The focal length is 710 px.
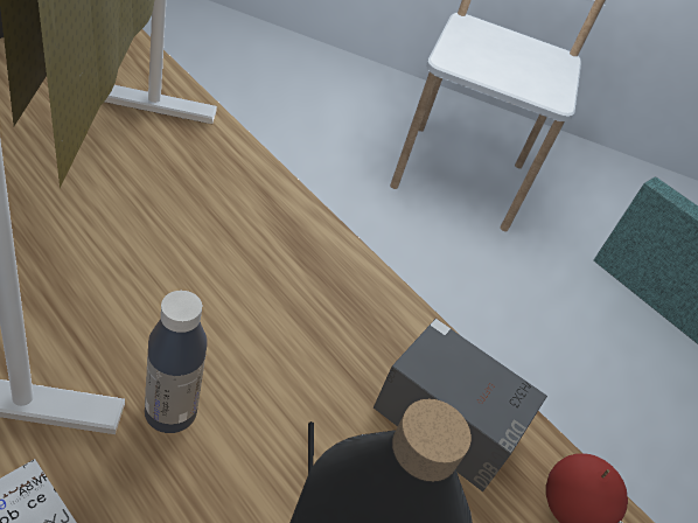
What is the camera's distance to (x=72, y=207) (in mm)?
770

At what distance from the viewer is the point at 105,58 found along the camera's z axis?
0.573 meters

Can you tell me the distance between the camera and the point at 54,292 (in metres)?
0.687

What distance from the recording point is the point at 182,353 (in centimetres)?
54.1

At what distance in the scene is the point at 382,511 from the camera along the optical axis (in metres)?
0.315

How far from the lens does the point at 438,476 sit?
0.301 metres

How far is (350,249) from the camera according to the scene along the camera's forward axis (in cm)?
82.4

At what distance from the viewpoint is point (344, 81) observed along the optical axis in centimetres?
270.1

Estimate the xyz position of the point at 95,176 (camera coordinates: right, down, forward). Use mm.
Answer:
(-293, -98, 811)

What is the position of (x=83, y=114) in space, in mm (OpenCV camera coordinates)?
(-206, -114, 542)

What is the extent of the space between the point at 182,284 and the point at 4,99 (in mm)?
369

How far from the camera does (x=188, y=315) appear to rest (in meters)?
0.525

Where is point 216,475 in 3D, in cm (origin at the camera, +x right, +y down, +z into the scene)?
(-11.0, 17.8, 59.7)

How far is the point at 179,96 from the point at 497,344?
124.4 cm
